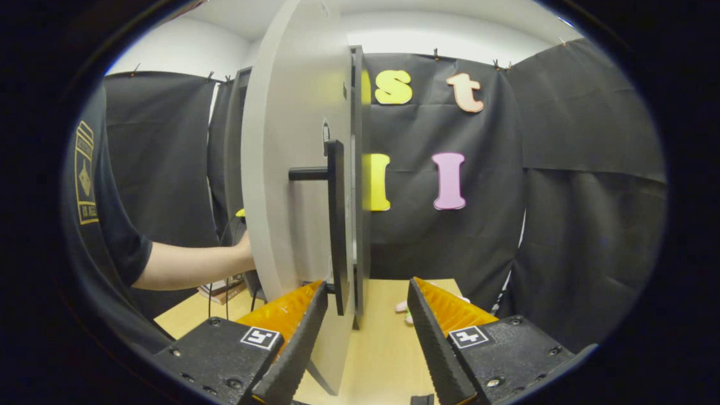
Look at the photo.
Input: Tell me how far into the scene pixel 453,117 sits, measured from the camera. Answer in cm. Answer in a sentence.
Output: The estimated depth of pixel 453,117 from the camera is 82.0 cm.
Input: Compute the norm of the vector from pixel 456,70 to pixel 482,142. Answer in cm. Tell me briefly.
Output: Straight-line distance, pixel 456,70 to pixel 482,142: 47.7 cm.
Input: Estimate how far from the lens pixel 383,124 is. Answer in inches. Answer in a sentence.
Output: Seen from the camera, pixel 383,124 lies at a depth of 34.3 in.
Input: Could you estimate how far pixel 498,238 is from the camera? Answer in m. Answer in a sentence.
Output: The camera sees pixel 498,238 at a depth of 0.838 m.
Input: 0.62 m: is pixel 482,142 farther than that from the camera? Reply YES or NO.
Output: YES.
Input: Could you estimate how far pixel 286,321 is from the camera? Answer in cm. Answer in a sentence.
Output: In camera coordinates, pixel 286,321 has a depth of 8.2 cm.
